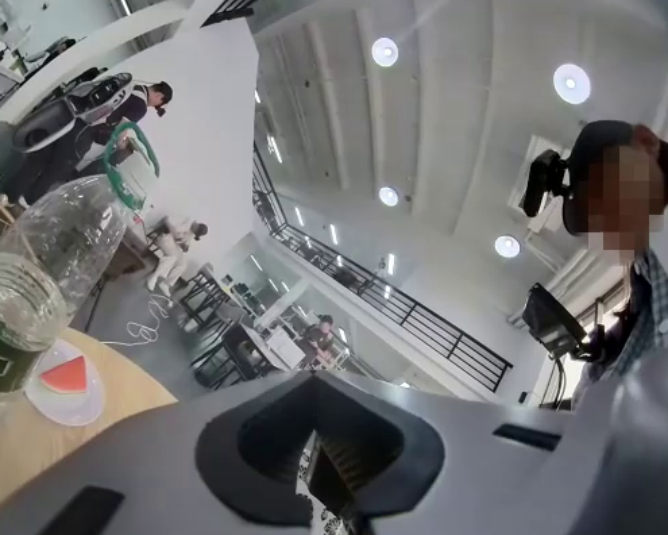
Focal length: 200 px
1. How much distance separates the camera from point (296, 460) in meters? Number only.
0.08
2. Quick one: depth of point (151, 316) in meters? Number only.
1.74
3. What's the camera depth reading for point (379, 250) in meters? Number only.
5.66
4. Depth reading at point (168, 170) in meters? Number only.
2.24
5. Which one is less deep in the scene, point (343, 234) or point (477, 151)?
point (477, 151)
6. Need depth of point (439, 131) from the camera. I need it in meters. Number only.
3.69
